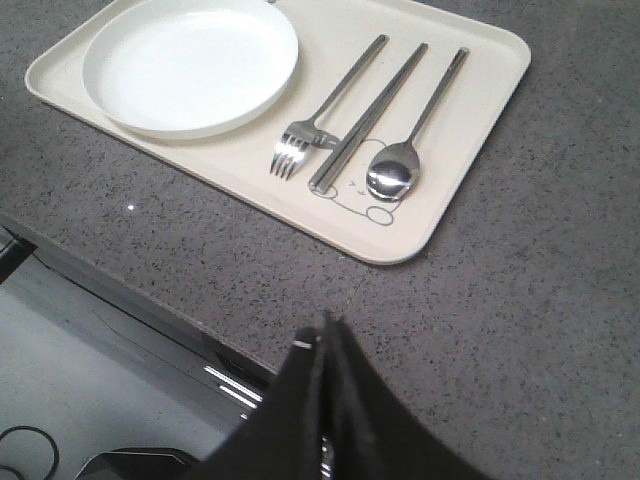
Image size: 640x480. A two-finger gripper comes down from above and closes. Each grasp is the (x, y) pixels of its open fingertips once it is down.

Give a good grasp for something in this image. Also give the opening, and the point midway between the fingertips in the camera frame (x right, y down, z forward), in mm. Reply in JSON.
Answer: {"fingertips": [[308, 107], [336, 121]], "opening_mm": 28, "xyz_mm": [5, -94, 405]}

